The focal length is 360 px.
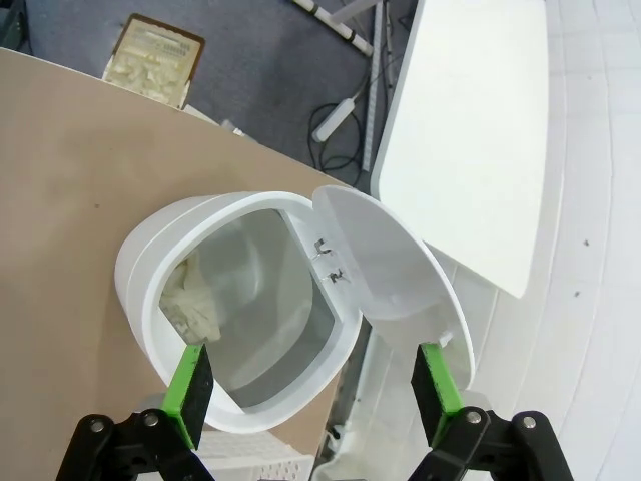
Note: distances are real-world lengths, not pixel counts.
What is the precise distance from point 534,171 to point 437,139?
0.442 m

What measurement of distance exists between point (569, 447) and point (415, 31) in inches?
50.04

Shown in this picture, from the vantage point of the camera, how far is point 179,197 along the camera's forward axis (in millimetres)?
290

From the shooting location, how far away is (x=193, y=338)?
309 mm

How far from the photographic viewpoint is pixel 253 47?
1.221 meters

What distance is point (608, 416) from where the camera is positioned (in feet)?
2.653

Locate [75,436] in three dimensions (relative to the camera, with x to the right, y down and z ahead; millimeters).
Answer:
(-68, 52, 75)

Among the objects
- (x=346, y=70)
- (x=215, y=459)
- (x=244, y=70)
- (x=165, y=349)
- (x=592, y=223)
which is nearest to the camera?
(x=165, y=349)

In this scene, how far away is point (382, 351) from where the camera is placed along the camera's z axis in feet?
5.281

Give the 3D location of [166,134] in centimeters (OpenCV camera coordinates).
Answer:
(-12.8, -9.5, 27.5)

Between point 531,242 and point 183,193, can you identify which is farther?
point 531,242

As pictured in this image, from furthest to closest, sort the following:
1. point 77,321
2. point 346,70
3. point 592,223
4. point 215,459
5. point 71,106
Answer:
point 346,70, point 592,223, point 215,459, point 77,321, point 71,106

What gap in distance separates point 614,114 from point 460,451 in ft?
5.007

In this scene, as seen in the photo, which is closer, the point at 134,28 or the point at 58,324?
the point at 58,324

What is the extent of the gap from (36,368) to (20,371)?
0.053 feet

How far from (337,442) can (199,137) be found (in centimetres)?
171.4

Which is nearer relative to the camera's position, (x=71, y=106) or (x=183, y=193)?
(x=71, y=106)

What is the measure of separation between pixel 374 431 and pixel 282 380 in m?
1.531

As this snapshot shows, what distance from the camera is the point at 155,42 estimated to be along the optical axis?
870 mm

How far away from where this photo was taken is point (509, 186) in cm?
68.0

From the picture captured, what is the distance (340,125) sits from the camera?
151.4cm

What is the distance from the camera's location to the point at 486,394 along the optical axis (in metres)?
1.173

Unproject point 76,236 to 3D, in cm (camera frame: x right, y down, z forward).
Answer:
(-18.9, -1.0, 23.9)
